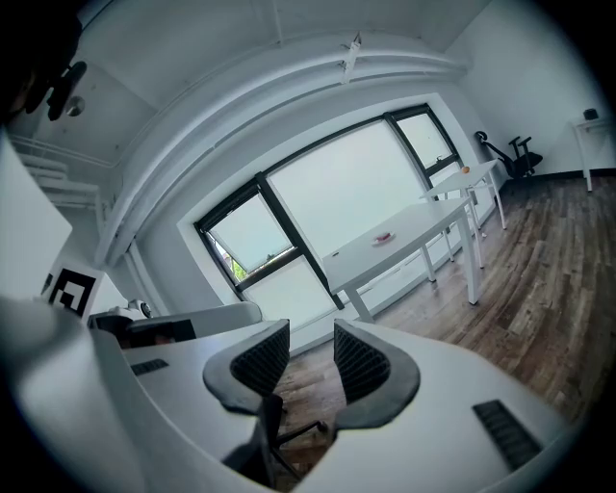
Q: What's the z-distance of the point at <387, 242> from the camera?
A: 67.6 cm.
Q: How far into the scene is the plate located at <385, 236>, counting from the camera?
A: 72.9 cm.
Q: Work out how far the point at <431, 289> is from the camera's viewpoint.
A: 102.4 cm.
Q: Where along the depth axis is the point at <326, 192>, counting from the camera?
A: 135.7 cm.
Q: Estimate the distance that separates the plate located at <385, 236> and the point at <399, 305>.
A: 79.9 cm.
Q: Depth to the point at <209, 296>, please.
A: 114.6 cm.
Q: how far away is the point at <399, 305> from the camera in this shot
A: 111.5 cm.
Q: What depth does the camera see the point at <307, 262> at?
A: 145.0 cm.
